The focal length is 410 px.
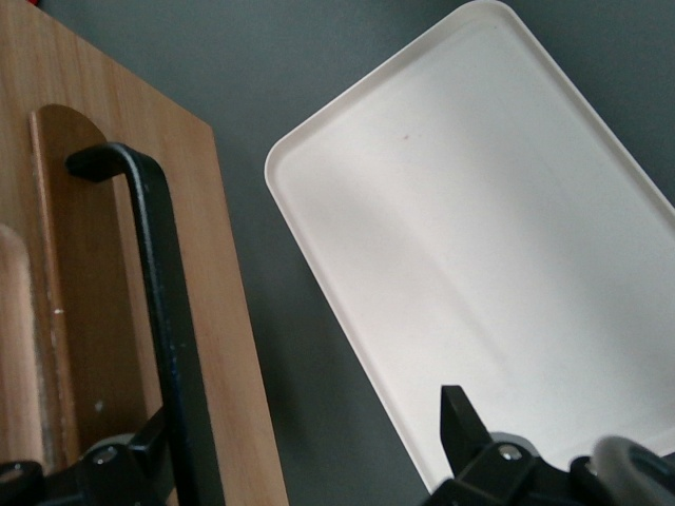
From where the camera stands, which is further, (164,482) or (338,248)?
(338,248)

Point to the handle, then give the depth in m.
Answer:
[158,296], 0.118 m

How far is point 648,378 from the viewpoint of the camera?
296 mm

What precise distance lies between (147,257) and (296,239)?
266mm

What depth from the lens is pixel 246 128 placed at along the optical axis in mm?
425

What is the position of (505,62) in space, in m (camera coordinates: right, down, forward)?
(0.141, -0.165, 0.348)

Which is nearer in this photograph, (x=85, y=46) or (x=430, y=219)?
(x=85, y=46)

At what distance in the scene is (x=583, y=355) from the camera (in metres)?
0.311

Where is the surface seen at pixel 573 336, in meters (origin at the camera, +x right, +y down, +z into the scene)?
(0.180, 0.065, 0.314)

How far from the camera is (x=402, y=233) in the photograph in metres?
0.363

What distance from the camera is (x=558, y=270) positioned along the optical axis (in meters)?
0.321

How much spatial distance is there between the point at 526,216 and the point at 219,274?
9.84 inches

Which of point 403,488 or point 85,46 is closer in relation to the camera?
point 85,46

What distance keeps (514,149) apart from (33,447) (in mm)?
353

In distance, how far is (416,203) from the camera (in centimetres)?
36.1

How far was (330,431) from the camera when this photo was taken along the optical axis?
1.208 feet

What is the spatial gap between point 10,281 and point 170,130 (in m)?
0.114

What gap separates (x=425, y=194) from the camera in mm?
360
